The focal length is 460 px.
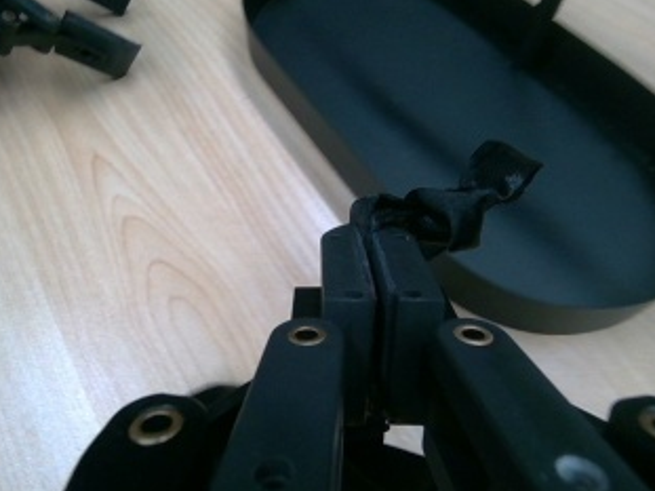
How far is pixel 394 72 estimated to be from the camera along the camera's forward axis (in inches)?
10.95

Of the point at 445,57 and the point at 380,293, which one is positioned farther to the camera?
the point at 445,57

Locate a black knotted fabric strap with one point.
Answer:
(453,209)

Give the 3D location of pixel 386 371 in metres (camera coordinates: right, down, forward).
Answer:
(0.011, 0.023, 0.083)

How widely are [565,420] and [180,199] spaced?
205 millimetres

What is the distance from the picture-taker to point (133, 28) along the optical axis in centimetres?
29.6

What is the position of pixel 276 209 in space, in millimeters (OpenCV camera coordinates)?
(-25, -18, 225)

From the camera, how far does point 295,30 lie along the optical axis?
11.68 inches

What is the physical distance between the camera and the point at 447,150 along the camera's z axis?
24.7cm

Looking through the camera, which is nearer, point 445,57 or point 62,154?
point 62,154

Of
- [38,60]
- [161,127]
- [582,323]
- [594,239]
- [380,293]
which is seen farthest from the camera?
[38,60]

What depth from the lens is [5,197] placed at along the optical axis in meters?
0.225

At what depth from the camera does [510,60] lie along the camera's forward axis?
0.932 ft

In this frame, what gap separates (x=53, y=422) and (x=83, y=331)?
36mm

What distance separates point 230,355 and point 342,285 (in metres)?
0.118

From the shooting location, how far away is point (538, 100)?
10.58 inches

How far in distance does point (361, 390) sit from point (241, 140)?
0.637 feet

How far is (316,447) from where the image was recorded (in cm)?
5.2
